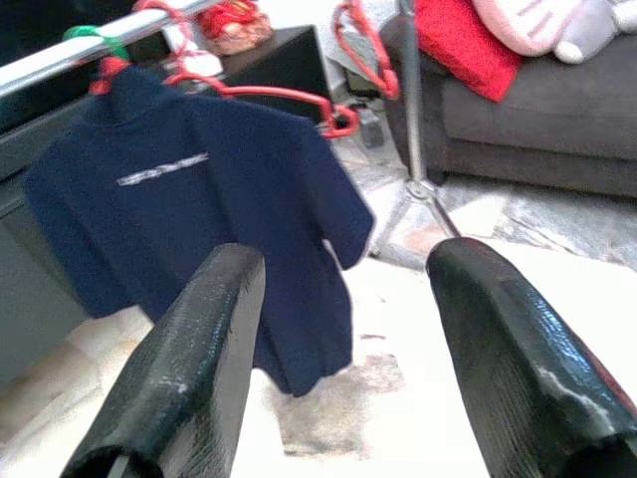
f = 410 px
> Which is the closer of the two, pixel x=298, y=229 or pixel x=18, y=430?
pixel x=298, y=229
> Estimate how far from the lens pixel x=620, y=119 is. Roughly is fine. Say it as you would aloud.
ninety-three centimetres
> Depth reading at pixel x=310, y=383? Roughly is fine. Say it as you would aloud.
seventy-six centimetres
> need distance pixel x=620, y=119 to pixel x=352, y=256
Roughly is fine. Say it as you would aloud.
eighty-three centimetres
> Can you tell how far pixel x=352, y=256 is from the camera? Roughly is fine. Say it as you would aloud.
fifty-one centimetres
